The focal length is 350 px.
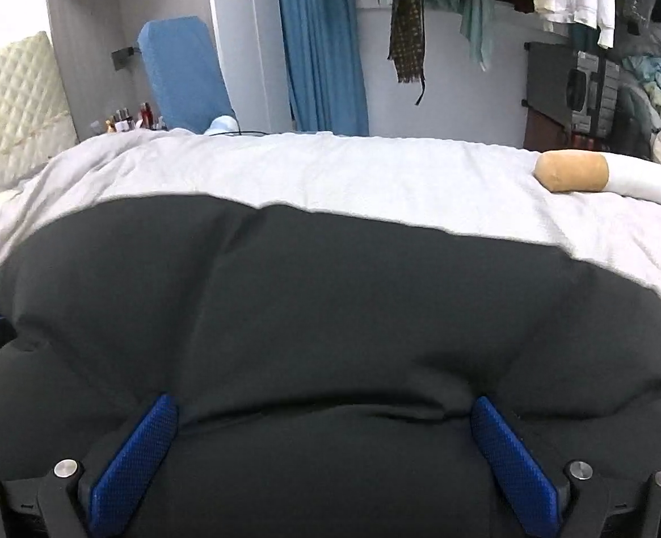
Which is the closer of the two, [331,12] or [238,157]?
[238,157]

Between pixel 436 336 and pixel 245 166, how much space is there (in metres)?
0.567

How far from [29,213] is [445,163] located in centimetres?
75.8

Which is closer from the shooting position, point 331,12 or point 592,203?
point 592,203

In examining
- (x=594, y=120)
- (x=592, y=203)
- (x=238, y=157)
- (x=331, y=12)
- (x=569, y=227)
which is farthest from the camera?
(x=331, y=12)

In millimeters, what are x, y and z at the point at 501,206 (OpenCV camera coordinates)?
(233, -88, 432)

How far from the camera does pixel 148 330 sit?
0.105 meters

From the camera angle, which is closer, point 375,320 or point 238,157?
point 375,320

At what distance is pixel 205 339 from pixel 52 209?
655 mm

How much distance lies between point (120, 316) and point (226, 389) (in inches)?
1.90

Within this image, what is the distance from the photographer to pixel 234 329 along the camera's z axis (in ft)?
0.341

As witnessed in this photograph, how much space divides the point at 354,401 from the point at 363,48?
6.893 feet

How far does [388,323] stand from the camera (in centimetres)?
10.4

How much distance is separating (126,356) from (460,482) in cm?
10.8

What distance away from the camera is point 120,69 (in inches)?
42.40

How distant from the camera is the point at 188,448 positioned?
0.268 feet

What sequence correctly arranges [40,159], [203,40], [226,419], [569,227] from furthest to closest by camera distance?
1. [203,40]
2. [40,159]
3. [569,227]
4. [226,419]

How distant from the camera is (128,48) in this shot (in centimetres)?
103.6

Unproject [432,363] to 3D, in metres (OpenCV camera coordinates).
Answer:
(0.030, 0.028, 0.098)

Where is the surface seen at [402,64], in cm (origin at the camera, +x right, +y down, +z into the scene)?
(25.9, -73.2, 107.7)

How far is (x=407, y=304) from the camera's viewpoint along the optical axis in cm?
10.6

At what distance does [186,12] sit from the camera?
0.965 m

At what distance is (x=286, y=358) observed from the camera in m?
0.098
